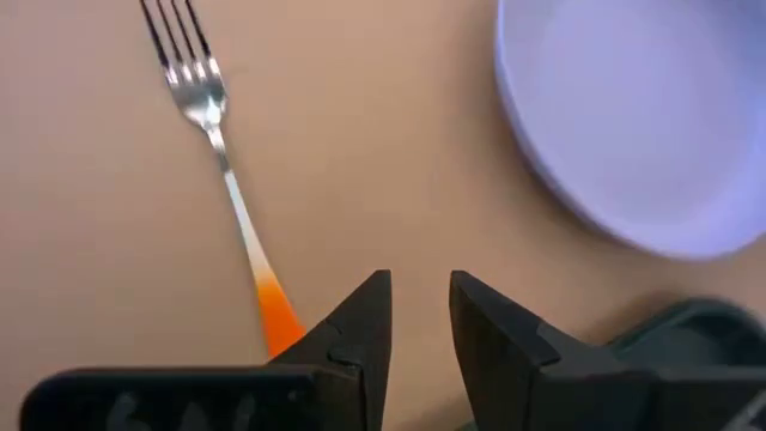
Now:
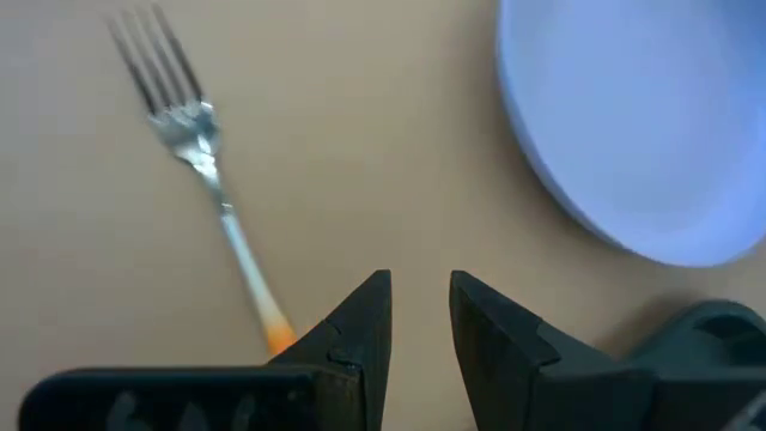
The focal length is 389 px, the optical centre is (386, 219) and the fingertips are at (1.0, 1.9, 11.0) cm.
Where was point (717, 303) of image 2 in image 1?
[709, 301]
